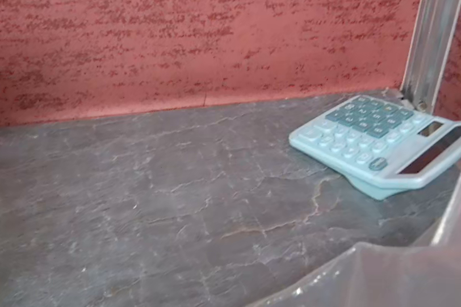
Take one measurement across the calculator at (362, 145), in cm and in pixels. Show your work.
Physical size: about 15.1 cm
Edge pixels: (292, 132), (454, 163)
Size in the image = sqrt((454 - 292)^2 + (163 - 132)^2) = 165 px
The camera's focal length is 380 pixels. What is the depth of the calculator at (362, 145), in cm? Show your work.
Depth = focal length * physical size / size in the image = 380 * 15.1 / 165 = 34.8 cm
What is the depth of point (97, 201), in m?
0.328
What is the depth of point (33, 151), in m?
0.380
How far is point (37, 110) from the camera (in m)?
0.440
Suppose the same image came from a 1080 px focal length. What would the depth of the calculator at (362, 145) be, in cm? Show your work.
Depth = focal length * physical size / size in the image = 1080 * 15.1 / 165 = 98.8 cm
